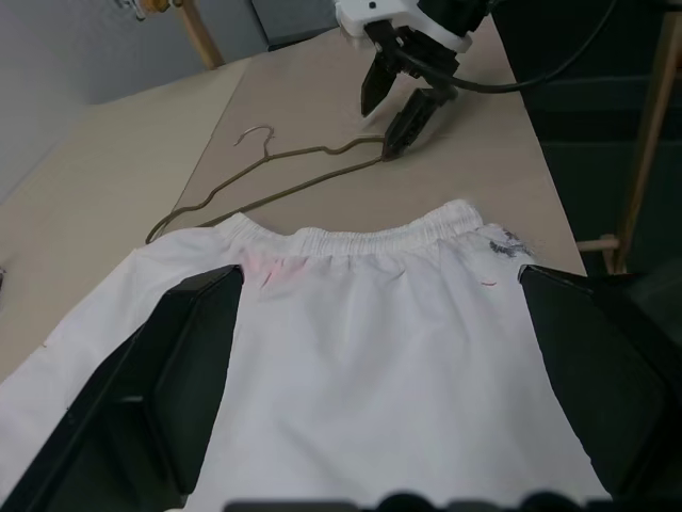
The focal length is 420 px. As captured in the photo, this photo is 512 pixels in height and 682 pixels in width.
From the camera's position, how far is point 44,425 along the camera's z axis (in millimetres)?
299

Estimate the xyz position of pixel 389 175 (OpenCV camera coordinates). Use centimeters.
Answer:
(4.5, -7.7, 37.6)

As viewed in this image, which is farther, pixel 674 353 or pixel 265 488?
pixel 265 488

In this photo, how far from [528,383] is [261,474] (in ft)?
0.480

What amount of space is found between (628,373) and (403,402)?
17.5cm

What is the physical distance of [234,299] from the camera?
3.95 inches

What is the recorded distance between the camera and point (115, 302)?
1.212 ft

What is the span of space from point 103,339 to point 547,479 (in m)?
0.330

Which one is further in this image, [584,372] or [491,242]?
[491,242]

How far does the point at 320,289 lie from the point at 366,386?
0.246 feet

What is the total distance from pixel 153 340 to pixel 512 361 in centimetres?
20.2

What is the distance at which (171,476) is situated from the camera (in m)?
0.069

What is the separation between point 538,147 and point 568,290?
0.296 m

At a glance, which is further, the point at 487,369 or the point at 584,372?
the point at 487,369

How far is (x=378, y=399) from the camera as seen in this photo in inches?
9.30

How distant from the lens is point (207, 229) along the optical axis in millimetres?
377

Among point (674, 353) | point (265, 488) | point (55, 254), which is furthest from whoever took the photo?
point (55, 254)

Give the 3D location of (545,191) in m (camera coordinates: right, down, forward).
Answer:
(0.151, -0.051, 0.305)

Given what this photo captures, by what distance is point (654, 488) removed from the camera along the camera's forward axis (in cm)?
6.3

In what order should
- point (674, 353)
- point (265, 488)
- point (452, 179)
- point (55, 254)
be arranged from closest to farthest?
point (674, 353), point (265, 488), point (452, 179), point (55, 254)

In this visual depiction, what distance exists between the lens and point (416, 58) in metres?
0.323

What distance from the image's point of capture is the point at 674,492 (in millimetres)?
60

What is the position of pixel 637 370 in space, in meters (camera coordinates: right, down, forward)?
(0.046, 0.017, 0.064)
